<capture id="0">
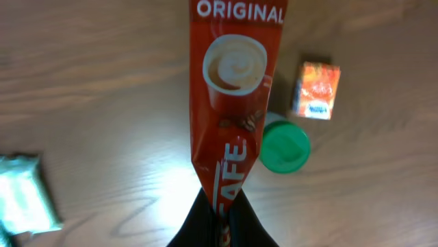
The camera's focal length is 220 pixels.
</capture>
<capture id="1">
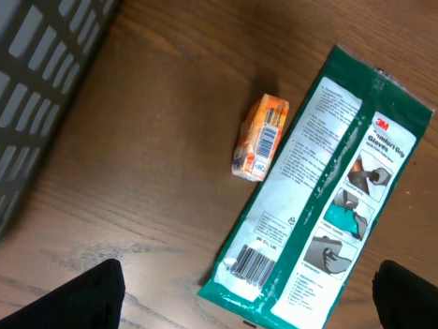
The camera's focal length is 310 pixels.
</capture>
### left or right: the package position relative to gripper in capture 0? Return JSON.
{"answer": "left"}

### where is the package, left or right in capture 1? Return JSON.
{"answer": "right"}

